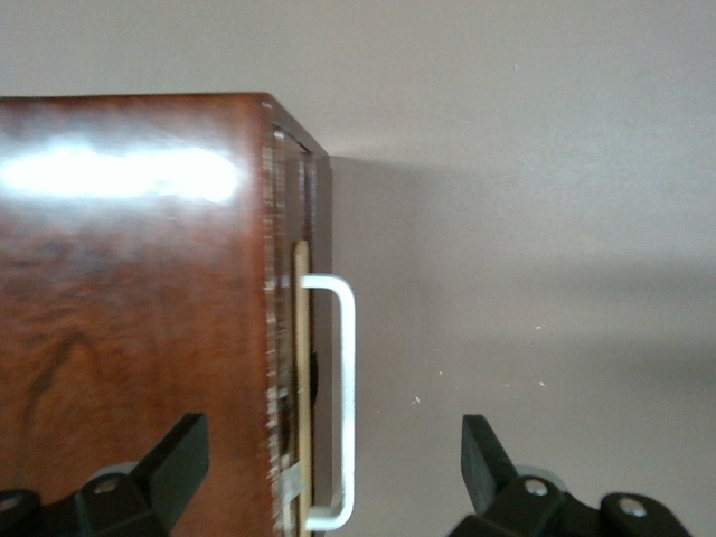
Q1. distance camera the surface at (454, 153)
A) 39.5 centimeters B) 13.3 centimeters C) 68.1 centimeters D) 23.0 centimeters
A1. A) 39.5 centimeters

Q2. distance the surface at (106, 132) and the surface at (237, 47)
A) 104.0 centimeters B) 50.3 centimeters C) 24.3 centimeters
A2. C) 24.3 centimeters

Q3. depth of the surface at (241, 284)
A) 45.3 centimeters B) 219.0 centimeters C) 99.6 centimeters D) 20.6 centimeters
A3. D) 20.6 centimeters

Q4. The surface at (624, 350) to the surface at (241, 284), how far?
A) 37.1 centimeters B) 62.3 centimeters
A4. A) 37.1 centimeters

